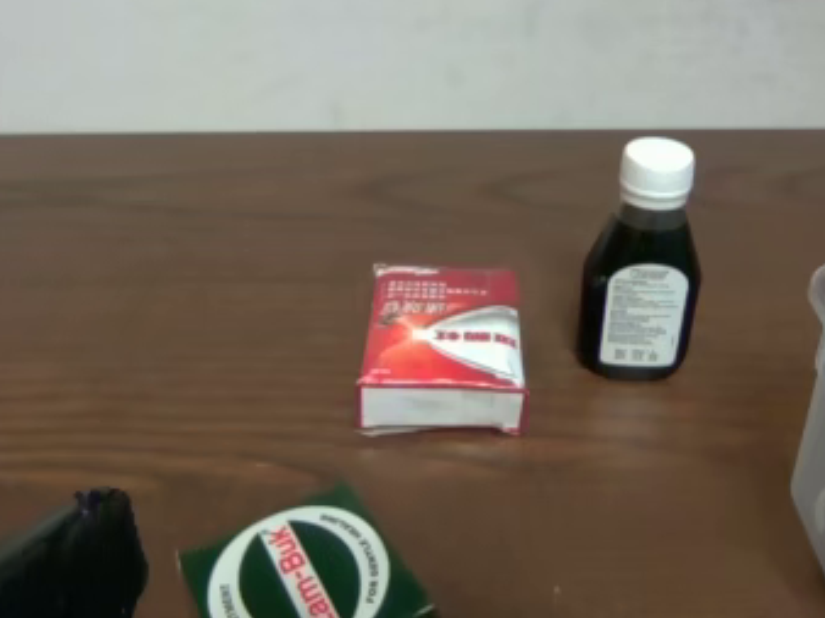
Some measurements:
Q1. Tell me the end-effector-frame translation to the green box at x=313, y=607.
a. left by 2.2 inches / up by 5.2 inches / forward by 3.8 inches
b. left by 2.2 inches / down by 5.2 inches / forward by 3.8 inches
c. right by 2.2 inches / up by 5.2 inches / forward by 3.8 inches
d. right by 2.2 inches / down by 5.2 inches / forward by 3.8 inches
A1. b

Q2. Would the small dark bottle at x=640, y=267 remain out ahead of the end effector after it moves 4.6 inches forward?
a. Yes
b. No
A2. a

Q3. Is the small dark bottle at x=640, y=267 within 2 inches of the gripper's line of approach?
a. Yes
b. No
A3. b

Q4. With 6 inches more along my pointing direction, would I still be short of the white cap at x=655, y=157?
a. Yes
b. No
A4. a

